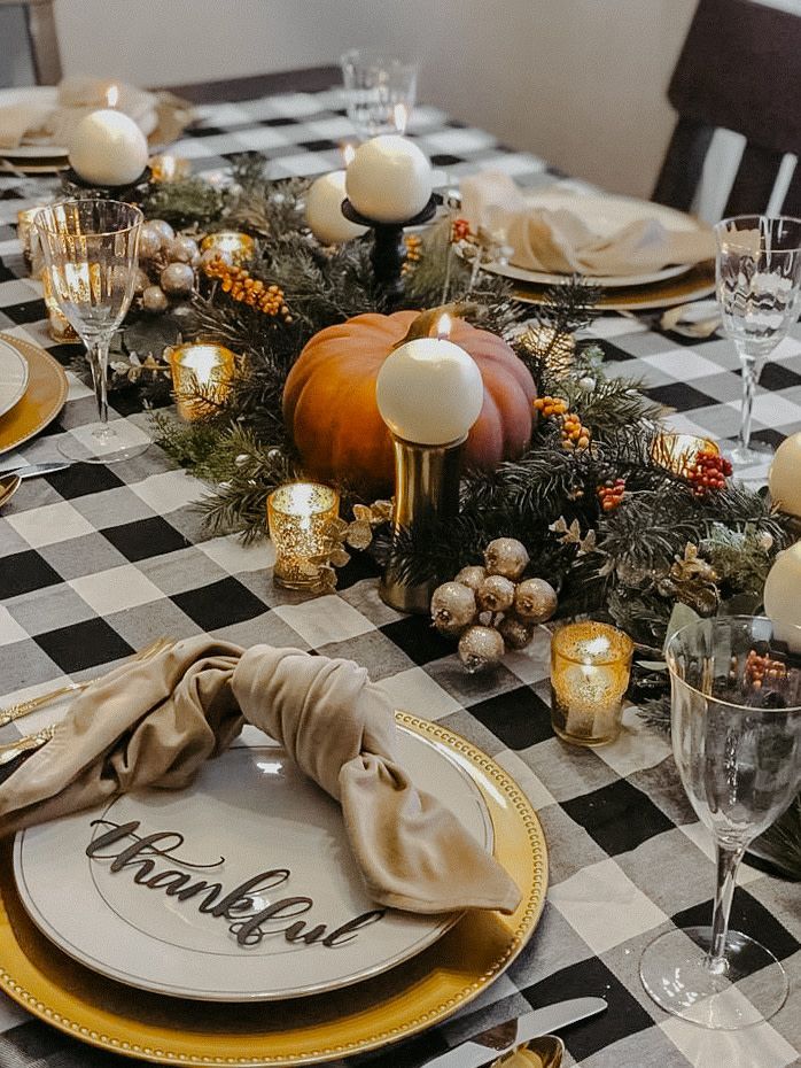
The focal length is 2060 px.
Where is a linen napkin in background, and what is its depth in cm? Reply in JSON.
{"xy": [574, 234], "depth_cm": 206.9}
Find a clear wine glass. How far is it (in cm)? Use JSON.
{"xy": [93, 303], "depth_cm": 167.2}
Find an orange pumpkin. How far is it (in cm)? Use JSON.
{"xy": [355, 412], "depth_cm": 163.1}
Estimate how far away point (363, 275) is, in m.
1.916
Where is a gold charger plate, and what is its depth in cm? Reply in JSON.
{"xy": [642, 293], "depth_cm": 205.6}
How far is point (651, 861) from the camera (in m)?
1.320
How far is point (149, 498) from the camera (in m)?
1.696
